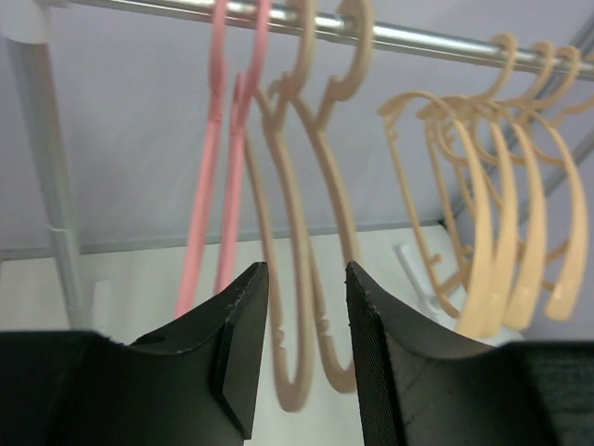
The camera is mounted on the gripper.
**Question:** What margin of depth does point (x=4, y=174) have over point (x=238, y=401)?
a) 896 mm
b) 1579 mm
c) 288 mm
d) 508 mm
**Answer:** d

**Question:** what's the real distance point (x=239, y=413) to point (x=238, y=401)
No need to be exact.
**Answer:** 3 mm.

**Question:** Tell me how far into the scene point (x=239, y=413) sits, measured from the camera.
a) 90 mm
b) 24 mm
c) 37 mm
d) 58 mm
**Answer:** a

**Question:** What distance is point (x=413, y=354) from the camera at?
a) 117 mm
b) 56 mm
**Answer:** b

**Question:** Tell me the distance from the viewpoint to point (x=36, y=227).
a) 694 mm
b) 2688 mm
c) 1366 mm
**Answer:** a

**Question:** Which is further off, point (x=393, y=419) or point (x=433, y=239)?
a) point (x=393, y=419)
b) point (x=433, y=239)
**Answer:** b

